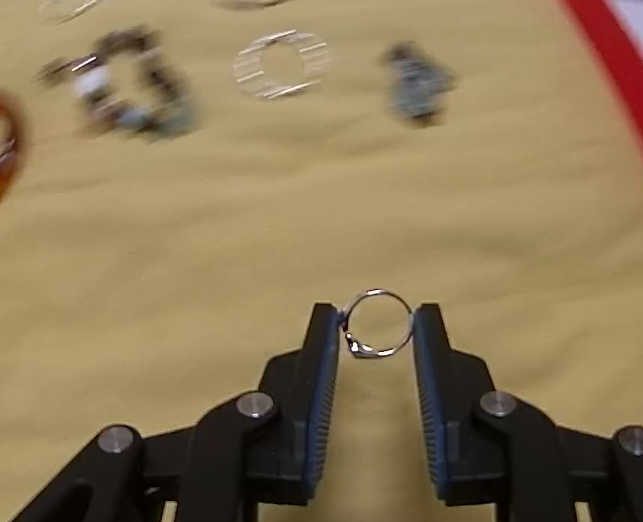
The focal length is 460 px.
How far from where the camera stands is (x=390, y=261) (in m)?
0.181

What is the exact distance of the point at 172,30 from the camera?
220 mm

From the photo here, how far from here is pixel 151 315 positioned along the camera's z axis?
170mm

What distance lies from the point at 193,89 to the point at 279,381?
0.165m

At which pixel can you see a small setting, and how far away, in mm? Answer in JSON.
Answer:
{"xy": [377, 323], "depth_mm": 172}

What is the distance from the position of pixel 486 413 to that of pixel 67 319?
162 mm

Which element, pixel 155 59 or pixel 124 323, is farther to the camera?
pixel 155 59

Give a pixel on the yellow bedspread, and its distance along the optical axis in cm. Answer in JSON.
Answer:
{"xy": [309, 217], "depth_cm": 18.7}

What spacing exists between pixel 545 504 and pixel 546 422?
19 millimetres

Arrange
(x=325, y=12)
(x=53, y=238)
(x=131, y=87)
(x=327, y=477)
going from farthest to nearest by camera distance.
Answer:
(x=325, y=12), (x=131, y=87), (x=53, y=238), (x=327, y=477)

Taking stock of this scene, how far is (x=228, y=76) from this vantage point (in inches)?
8.31

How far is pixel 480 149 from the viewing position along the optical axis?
7.97 inches

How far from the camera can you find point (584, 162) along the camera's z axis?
0.204 metres

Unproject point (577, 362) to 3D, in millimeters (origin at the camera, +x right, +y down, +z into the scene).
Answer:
(103, 45, 166)

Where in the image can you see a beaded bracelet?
[126, 90]

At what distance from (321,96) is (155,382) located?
0.147m

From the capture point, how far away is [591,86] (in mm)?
227

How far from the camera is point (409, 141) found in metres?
0.202

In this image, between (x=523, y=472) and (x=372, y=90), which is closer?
(x=523, y=472)

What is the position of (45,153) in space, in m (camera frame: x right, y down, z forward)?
(-0.137, -0.047, 0.192)

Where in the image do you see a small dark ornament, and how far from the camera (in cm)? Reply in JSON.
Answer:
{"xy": [418, 82], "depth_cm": 21.5}
